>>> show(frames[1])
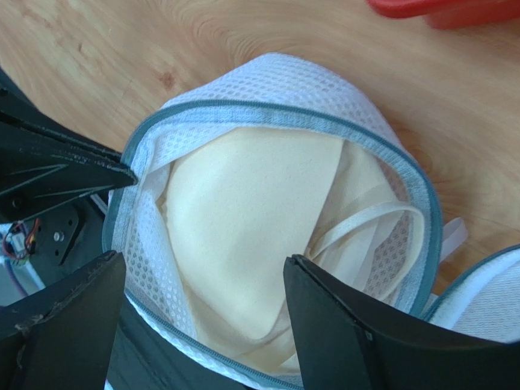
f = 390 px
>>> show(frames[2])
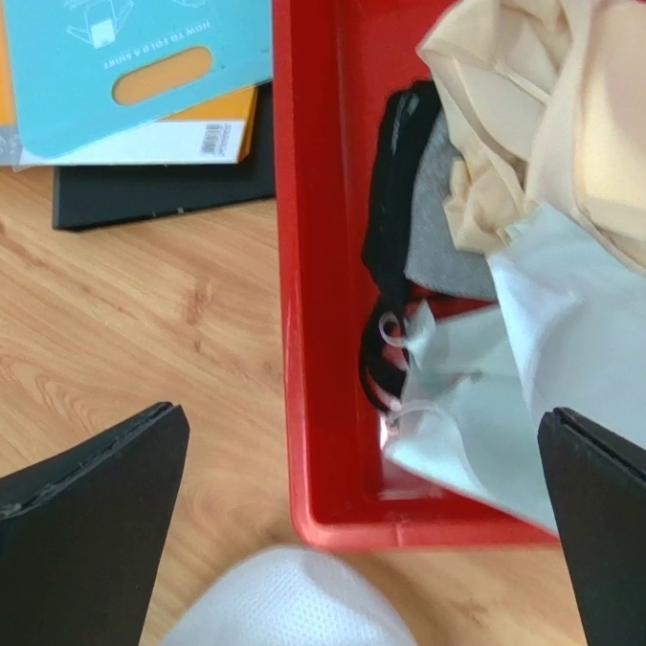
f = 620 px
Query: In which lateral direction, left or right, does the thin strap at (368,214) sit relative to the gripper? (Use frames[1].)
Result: right
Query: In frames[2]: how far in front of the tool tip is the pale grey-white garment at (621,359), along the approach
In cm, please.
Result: 11.9
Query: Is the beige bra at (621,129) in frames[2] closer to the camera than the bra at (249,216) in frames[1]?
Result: No
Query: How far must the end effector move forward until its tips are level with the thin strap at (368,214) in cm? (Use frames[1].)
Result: 2.8
